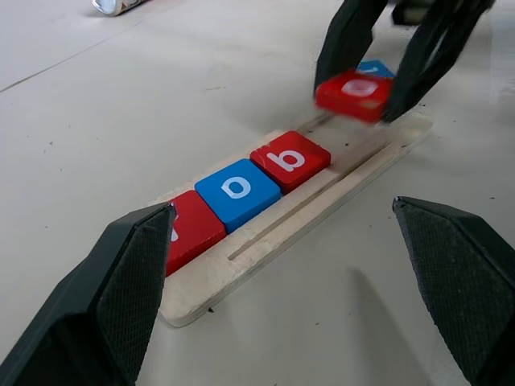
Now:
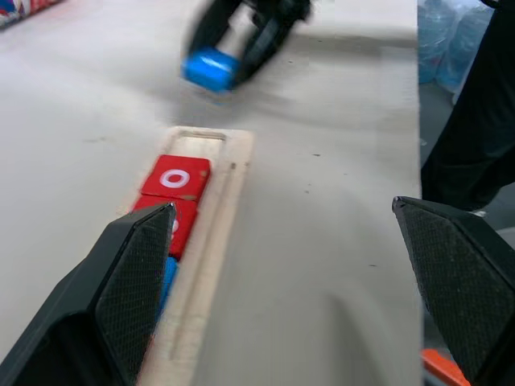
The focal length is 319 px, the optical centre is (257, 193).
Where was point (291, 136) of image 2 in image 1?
hidden
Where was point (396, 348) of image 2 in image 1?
out of view
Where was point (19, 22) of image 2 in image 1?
[141, 5]
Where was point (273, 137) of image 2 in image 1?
hidden
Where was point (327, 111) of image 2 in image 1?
hidden
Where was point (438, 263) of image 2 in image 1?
on the gripper
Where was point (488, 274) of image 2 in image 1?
on the gripper
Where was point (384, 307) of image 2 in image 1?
[508, 236]
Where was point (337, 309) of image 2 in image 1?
hidden
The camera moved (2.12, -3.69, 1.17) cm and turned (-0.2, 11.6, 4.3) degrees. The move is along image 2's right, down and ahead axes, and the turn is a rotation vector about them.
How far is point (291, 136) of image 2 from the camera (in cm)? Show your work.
In image 1: hidden, so can't triangulate
Estimated depth ≈ 21.1 cm
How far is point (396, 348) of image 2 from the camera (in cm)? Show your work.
In image 1: out of view, so can't triangulate
Estimated depth ≈ 11.9 cm
